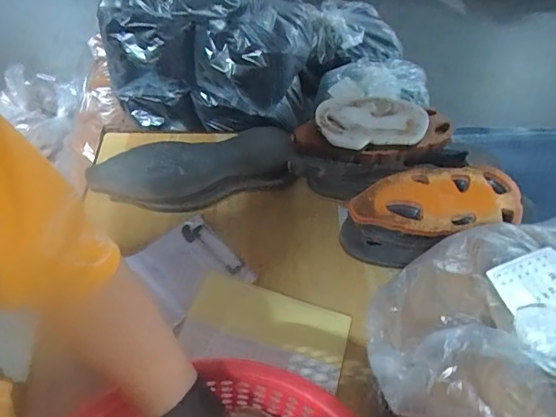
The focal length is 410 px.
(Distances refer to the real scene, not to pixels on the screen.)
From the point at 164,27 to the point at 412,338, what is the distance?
600mm

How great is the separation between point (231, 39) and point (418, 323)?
0.531m

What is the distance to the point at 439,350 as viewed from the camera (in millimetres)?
312

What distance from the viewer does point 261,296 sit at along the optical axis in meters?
0.549

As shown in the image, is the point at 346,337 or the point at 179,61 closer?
the point at 346,337

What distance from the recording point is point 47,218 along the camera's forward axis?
270 mm

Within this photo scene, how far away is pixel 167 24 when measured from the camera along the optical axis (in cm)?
66.5

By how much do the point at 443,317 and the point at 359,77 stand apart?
615 mm

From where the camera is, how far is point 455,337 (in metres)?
0.305

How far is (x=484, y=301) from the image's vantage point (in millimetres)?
309

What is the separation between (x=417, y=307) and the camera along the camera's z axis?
35.1 cm

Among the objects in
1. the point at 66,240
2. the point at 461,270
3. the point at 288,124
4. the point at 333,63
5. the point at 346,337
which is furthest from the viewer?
the point at 333,63

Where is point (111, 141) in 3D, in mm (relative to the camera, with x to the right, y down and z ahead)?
(-303, -121, 743)

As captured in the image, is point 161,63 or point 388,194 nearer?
point 388,194

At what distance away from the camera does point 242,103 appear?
0.747 meters

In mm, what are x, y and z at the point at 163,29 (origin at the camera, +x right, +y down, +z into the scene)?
(-188, -293, 669)

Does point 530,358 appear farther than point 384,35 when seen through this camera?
No

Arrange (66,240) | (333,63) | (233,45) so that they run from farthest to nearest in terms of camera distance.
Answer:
(333,63) > (233,45) > (66,240)

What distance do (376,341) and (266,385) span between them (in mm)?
119

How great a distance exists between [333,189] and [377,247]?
0.395 ft

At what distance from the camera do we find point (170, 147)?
655 mm

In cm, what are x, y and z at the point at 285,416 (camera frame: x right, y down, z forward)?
(0.7, 20.2, 39.6)

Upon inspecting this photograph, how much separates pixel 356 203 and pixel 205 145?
0.912 feet
